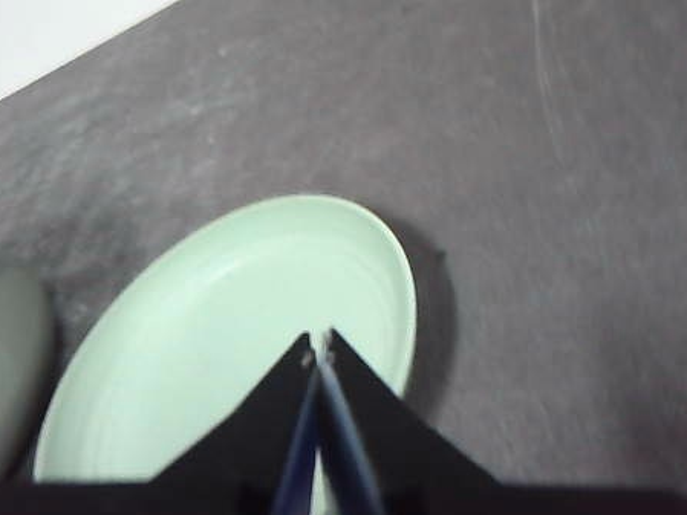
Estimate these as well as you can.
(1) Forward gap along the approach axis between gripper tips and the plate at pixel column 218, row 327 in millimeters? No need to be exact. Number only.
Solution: 199
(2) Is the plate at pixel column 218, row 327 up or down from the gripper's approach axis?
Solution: down
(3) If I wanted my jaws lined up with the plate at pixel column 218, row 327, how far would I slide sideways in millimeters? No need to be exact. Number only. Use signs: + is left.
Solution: 53
